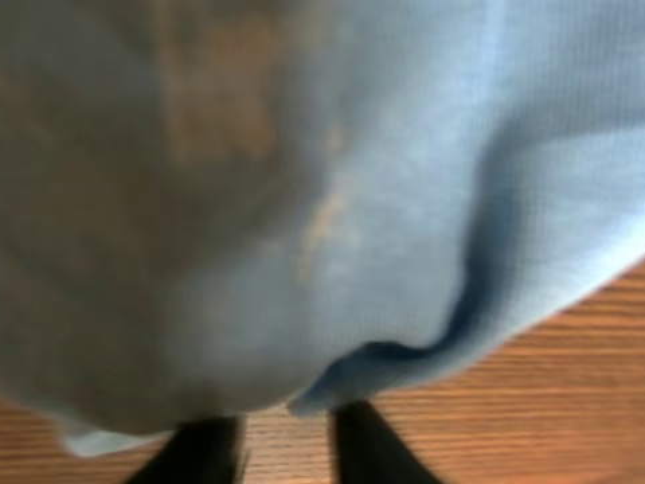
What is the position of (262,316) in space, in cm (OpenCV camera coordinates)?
(-1.1, 1.4, 8.0)

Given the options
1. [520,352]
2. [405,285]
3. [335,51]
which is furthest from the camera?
[520,352]

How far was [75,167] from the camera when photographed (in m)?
0.063

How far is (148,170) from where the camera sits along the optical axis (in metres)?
0.065

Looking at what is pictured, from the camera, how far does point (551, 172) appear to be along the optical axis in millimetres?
79

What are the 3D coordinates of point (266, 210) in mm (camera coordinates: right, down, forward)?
(-9, -5, 71)

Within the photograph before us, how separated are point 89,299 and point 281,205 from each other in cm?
3.7

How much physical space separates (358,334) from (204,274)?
33 millimetres

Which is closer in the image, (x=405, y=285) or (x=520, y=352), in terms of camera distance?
(x=405, y=285)

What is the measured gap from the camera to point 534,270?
3.40 inches

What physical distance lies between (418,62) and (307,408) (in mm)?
73

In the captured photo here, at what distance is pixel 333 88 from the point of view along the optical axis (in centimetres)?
6.5

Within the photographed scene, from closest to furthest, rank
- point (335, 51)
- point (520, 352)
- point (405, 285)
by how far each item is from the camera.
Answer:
point (335, 51)
point (405, 285)
point (520, 352)

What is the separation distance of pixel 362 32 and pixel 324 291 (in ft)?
0.141

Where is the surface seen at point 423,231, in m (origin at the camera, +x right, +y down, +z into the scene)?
(0.018, -0.002, 0.080)

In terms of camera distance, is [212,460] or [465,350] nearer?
[212,460]

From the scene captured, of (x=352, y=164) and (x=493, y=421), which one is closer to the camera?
(x=352, y=164)

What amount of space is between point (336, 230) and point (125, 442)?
6.7cm

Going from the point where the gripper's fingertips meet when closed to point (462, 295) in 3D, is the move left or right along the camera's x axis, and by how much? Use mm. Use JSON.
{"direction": "right", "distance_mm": 36}

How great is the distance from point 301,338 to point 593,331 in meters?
0.070

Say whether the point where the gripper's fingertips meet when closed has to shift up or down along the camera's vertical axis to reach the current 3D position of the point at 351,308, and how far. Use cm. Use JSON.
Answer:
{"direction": "up", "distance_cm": 2.1}

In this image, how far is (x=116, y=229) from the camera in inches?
2.68

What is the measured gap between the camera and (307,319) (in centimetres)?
8.2

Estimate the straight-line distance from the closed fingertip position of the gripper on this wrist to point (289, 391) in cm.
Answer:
0.4

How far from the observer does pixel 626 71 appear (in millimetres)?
73

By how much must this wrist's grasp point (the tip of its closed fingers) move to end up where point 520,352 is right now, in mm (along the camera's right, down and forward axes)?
(54, -8, 10)

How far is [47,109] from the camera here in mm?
58
